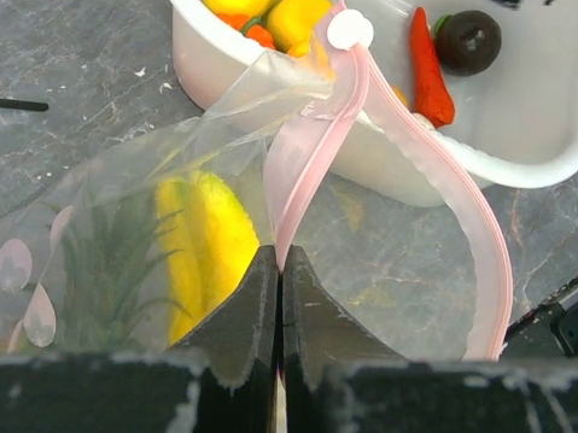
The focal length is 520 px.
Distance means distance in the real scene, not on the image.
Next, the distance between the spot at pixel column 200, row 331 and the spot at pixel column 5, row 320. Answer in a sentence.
Measured point to point, the spot at pixel column 200, row 331 and the spot at pixel column 5, row 320 are 32.9 centimeters apart.
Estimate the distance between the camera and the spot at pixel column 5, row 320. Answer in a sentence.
The spot at pixel column 5, row 320 appears at a camera distance of 35.9 centimeters.
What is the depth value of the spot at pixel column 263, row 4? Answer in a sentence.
The distance from the camera to the spot at pixel column 263, row 4 is 45.7 centimeters.
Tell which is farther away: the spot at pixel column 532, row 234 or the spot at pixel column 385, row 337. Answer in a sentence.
Of the spot at pixel column 532, row 234 and the spot at pixel column 385, row 337, the more remote from the camera is the spot at pixel column 532, row 234.
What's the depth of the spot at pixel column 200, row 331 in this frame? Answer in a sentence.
Along the camera's viewing axis, the spot at pixel column 200, row 331 is 8.8 centimeters out.
